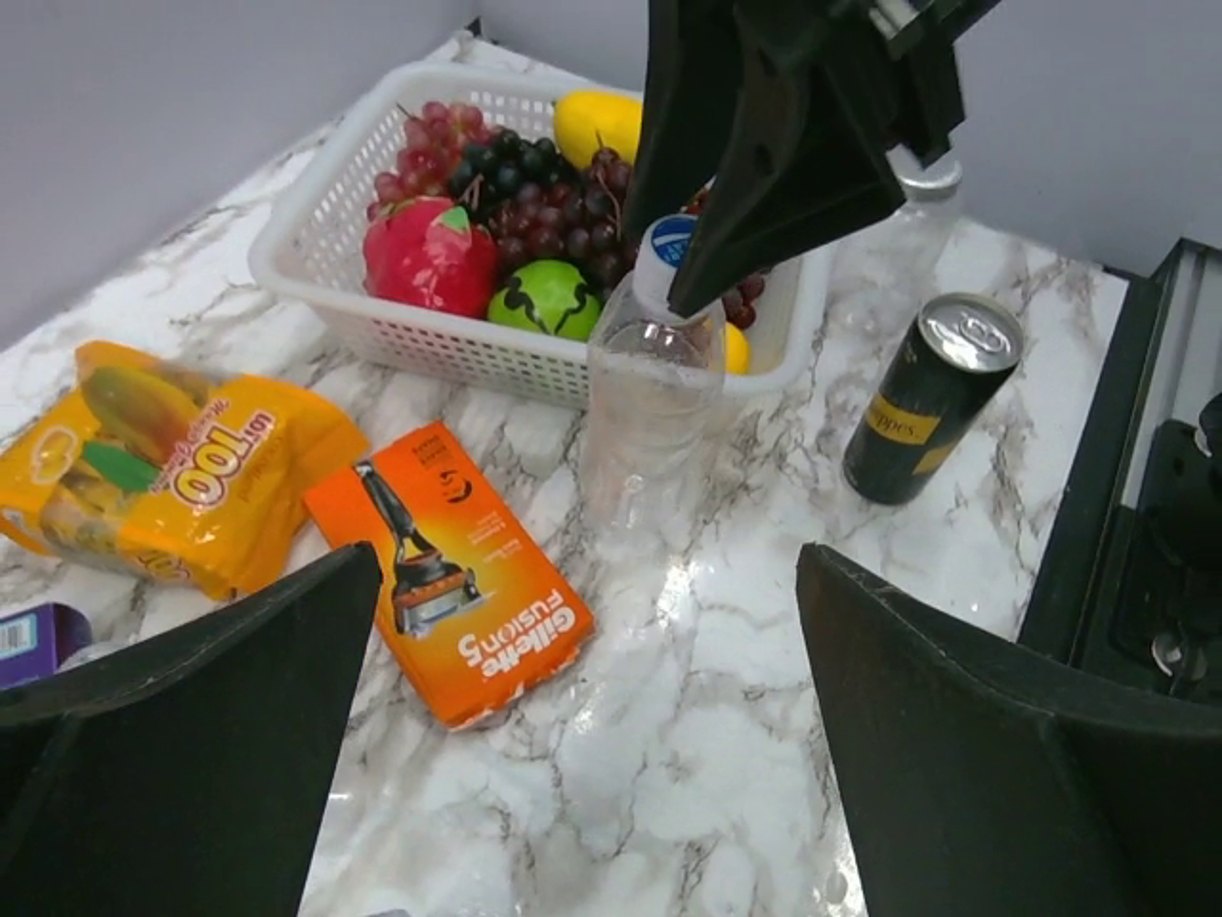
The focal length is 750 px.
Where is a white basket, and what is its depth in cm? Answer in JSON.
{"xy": [308, 249], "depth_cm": 49.5}
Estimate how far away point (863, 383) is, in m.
0.555
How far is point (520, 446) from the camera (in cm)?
51.3
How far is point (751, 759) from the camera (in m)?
0.407
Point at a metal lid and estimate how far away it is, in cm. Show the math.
Position in the image: (969, 329)
Edge pixels: (921, 332), (1022, 332)
Span in the image = 1022 - 921 = 101 px
True span ≈ 5.3 cm
Distance = focal length * true span / span in the image = 750 * 5.3 / 101 = 39.4 cm
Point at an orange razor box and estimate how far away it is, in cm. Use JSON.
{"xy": [478, 619], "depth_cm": 42.3}
